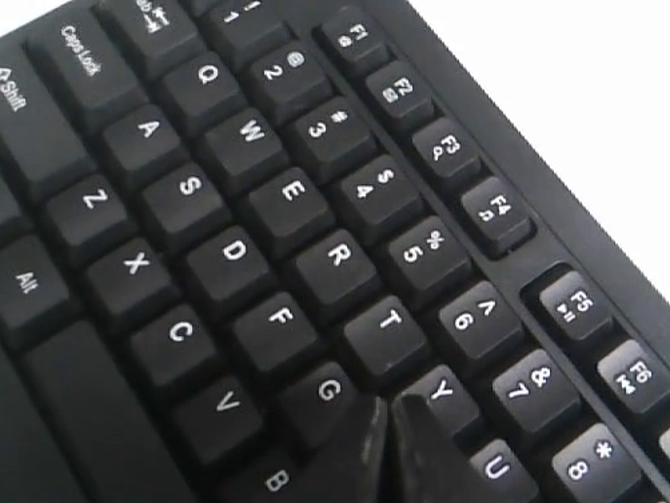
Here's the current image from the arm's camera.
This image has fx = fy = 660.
- the keyboard at (234, 255) ahead of fingertips along the tool axis: 1.5 inches.
- gripper line to the keyboard at (234, 255), vertical (wrist cam): Up: 1.2 inches.
- sideways offset of the keyboard at (234, 255) from fingertips: Left: 1.3 inches.
